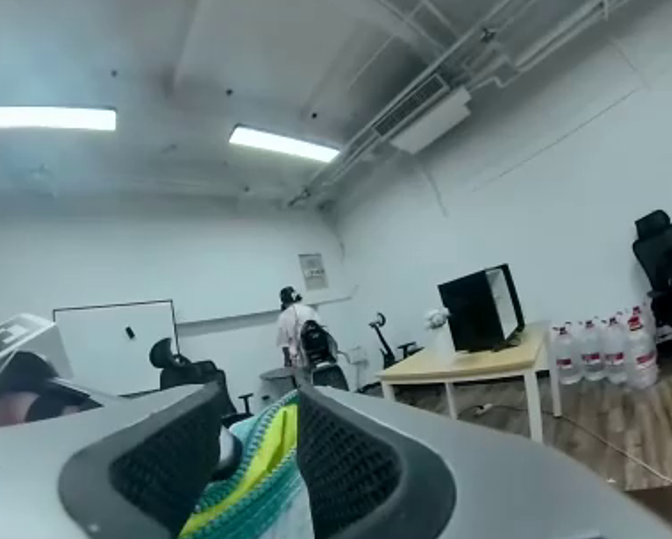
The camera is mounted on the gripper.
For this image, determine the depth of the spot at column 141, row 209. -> Roughly 2.62 metres
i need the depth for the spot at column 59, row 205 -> Roughly 1.94 metres
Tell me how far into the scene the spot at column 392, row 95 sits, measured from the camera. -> Roughly 3.06 metres
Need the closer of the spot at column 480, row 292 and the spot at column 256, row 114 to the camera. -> The spot at column 480, row 292
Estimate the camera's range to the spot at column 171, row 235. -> Roughly 2.81 metres
